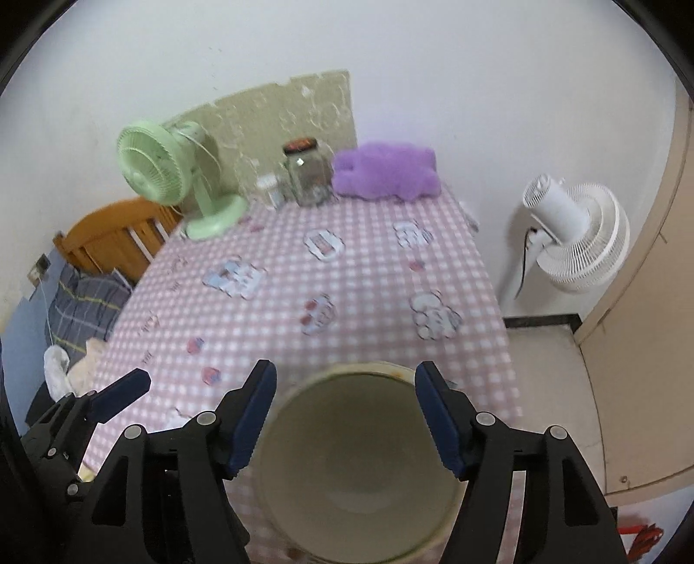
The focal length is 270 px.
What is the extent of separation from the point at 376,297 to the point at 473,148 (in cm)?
45.8

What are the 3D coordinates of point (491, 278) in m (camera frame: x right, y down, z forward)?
(0.509, -0.066, 0.831)

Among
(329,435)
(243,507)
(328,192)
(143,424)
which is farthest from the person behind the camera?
(328,192)

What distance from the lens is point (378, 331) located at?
1.117 feet

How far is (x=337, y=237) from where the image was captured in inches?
18.73

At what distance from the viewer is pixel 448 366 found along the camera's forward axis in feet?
0.96

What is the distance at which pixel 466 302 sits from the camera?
34.8 cm

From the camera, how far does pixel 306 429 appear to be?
6.70 inches

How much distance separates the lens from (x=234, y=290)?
16.70 inches

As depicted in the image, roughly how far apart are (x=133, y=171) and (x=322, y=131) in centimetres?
42.1

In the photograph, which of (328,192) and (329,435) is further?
(328,192)

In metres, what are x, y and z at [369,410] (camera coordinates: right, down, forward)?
(0.017, 0.077, 0.172)

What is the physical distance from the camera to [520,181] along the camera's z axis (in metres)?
0.55

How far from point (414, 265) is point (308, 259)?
0.17 m

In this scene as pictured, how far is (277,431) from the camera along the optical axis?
15.9 cm

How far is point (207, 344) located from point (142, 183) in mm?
361

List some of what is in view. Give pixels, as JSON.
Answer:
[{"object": "bowl", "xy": [360, 469]}]
